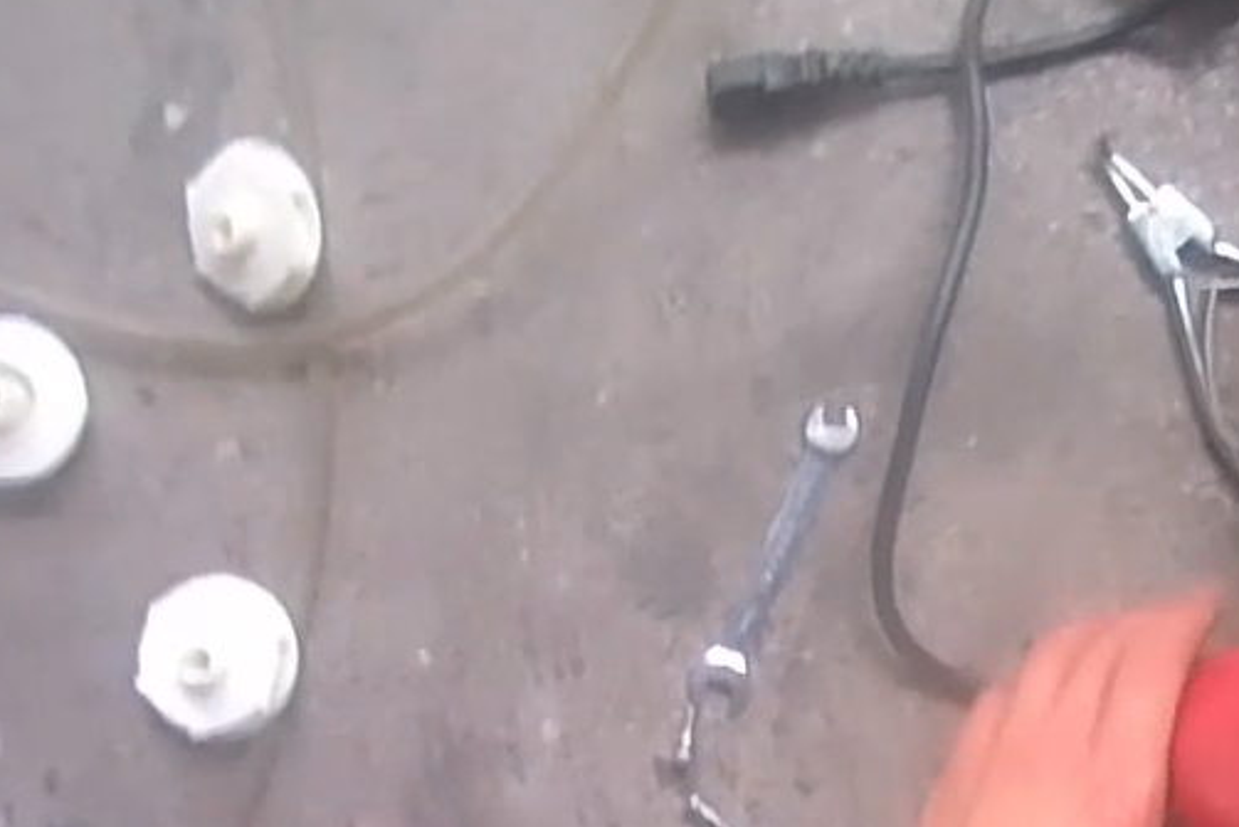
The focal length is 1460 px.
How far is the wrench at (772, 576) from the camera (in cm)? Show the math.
Edge pixels: (838, 402), (704, 707)
True span parallel to the image plane ≈ 12.0 cm
Apparent span = √((838 - 704)² + (707 - 402)²) = 333 px
Depth = focal length · true span / apparent span = 1460 · 12.0 / 333 = 52.6 cm
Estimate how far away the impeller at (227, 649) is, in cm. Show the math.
Edge pixels: (216, 573), (216, 747)
True span parallel to the image plane ≈ 6.1 cm
Apparent span = 747 - 573 = 174 px
Depth = focal length · true span / apparent span = 1460 · 6.1 / 174 = 51.2 cm
